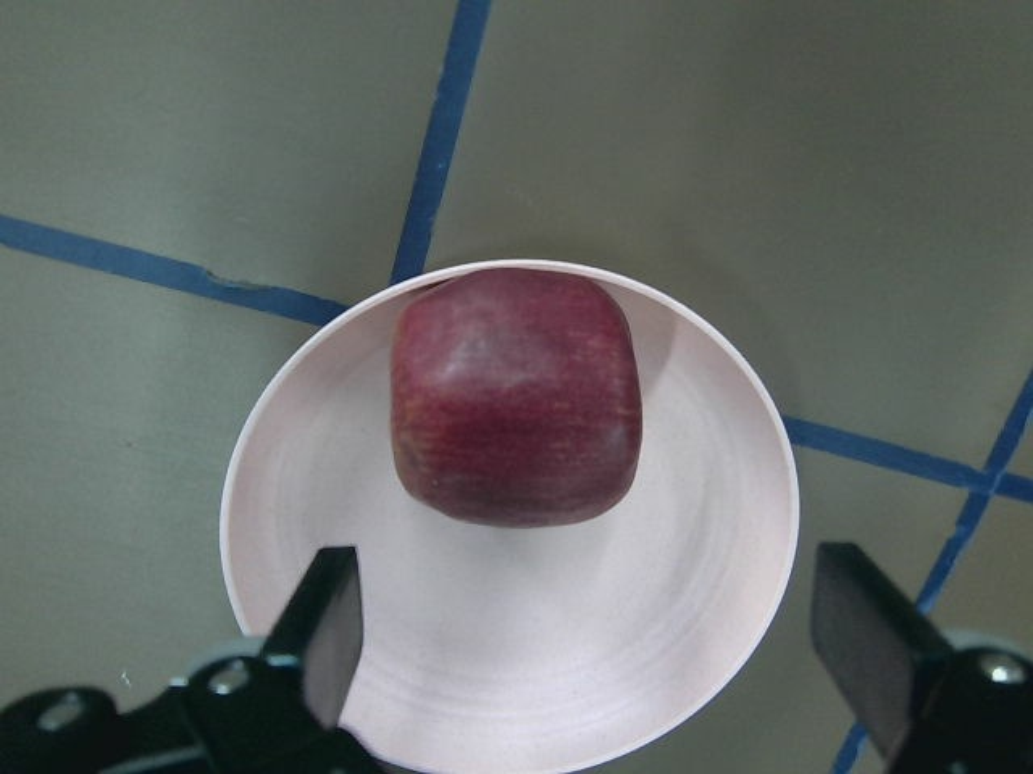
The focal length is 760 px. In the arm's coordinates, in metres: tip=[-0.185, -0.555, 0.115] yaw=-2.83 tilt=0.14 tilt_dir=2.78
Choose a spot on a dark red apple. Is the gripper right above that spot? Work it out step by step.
Dark red apple: at (514, 374)
Spot straight below the gripper: (561, 491)
Error right in the picture ≈ -0.011 m
Error up in the picture ≈ 0.031 m
Picture right, in the arm's axes = (cos(yaw), sin(yaw)) = (cos(-2.83), sin(-2.83)) = (-0.952, -0.307)
Picture up, in the arm's axes = (-sin(yaw), cos(yaw)) = (0.307, -0.952)
Move = error right × picture right + error up × picture up = -0.011 × (-0.952, -0.307) + 0.031 × (0.307, -0.952) = (0.020, -0.026) m
Goal = tip + move = (-0.185, -0.555) + (0.020, -0.026) = (-0.165, -0.581) m
Distance to move = √(0.020² + (-0.026)²) = 0.033 m
Lined up (within 0.02 m)? 0.033 ≥ 0.02, so no
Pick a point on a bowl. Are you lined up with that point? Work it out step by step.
Bowl: at (528, 652)
Spot straight below the gripper: (561, 491)
Error right in the picture ≈ -0.003 m
Error up in the picture ≈ -0.105 m
Picture right, in the arm's axes = (cos(yaw), sin(yaw)) = (cos(-2.83), sin(-2.83)) = (-0.952, -0.307)
Picture up, in the arm's axes = (-sin(yaw), cos(yaw)) = (0.307, -0.952)
Move = error right × picture right + error up × picture up = -0.003 × (-0.952, -0.307) + (-0.105) × (0.307, -0.952) = (-0.029, 0.101) m
Goal = tip + move = (-0.185, -0.555) + (-0.029, 0.101) = (-0.214, -0.454) m
Distance to move = √((-0.029)² + 0.101²) = 0.105 m
Lined up (within 0.02 m)? 0.105 ≥ 0.02, so no
